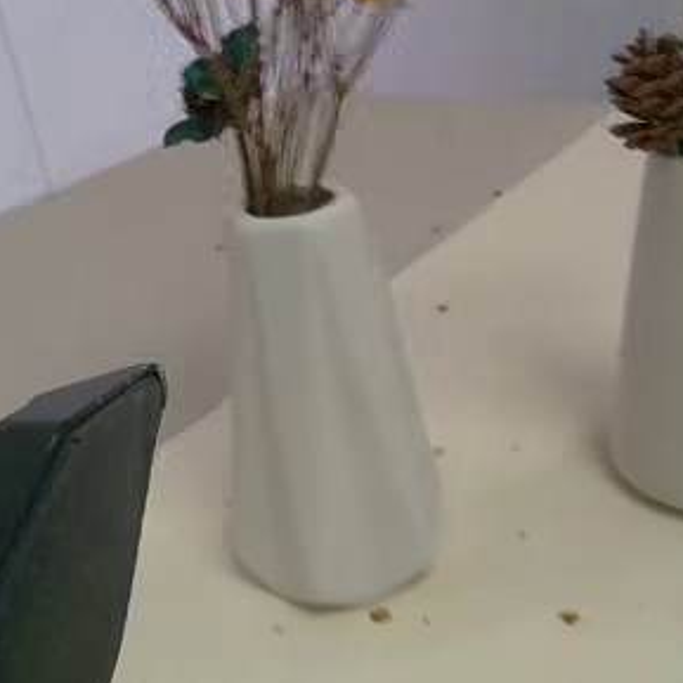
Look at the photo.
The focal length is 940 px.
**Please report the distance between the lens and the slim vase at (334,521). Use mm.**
310

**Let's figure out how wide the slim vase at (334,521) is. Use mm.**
60

